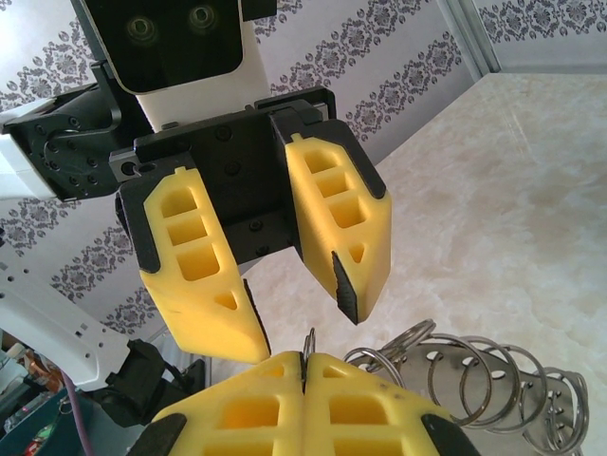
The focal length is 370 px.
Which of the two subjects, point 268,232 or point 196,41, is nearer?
point 196,41

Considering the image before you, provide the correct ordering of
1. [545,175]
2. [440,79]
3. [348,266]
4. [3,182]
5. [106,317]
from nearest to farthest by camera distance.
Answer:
[348,266], [3,182], [545,175], [440,79], [106,317]

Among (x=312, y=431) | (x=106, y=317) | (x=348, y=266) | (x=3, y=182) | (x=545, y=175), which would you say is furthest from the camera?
(x=106, y=317)

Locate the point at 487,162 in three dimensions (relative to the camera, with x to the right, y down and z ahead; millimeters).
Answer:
(257, -97, 520)

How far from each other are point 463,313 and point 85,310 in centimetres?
74.6

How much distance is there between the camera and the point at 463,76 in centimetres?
75.1

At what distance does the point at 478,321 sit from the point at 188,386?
40.9cm

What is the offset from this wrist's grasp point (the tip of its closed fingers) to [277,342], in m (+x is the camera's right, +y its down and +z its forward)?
(-0.038, 0.123, 0.441)

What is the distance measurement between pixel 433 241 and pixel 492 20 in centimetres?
46.1

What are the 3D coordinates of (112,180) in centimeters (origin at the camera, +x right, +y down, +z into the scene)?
(-11.7, -3.1, 22.7)

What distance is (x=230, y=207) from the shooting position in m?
0.16

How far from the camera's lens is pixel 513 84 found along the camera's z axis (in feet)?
2.04

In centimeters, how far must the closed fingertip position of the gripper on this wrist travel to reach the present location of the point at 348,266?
3.1

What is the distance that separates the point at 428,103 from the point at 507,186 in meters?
0.36

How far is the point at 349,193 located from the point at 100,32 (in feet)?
0.28

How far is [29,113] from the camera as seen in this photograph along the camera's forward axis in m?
0.24

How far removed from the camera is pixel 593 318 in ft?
0.97

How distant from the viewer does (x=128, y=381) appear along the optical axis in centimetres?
45.5

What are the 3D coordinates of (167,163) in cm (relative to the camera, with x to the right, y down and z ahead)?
(-4.8, -2.4, 13.1)

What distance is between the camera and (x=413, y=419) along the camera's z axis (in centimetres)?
6.1

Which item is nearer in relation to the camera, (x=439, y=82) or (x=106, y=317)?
(x=439, y=82)

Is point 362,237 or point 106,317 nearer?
point 362,237

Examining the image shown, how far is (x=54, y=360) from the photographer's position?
418 millimetres

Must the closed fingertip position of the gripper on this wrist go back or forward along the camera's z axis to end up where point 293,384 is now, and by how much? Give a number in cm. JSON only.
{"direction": "back", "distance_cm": 2.0}

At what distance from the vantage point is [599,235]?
1.122ft

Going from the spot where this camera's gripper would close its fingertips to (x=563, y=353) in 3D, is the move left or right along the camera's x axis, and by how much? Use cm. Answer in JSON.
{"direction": "right", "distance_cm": 20.5}

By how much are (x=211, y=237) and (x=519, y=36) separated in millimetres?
731
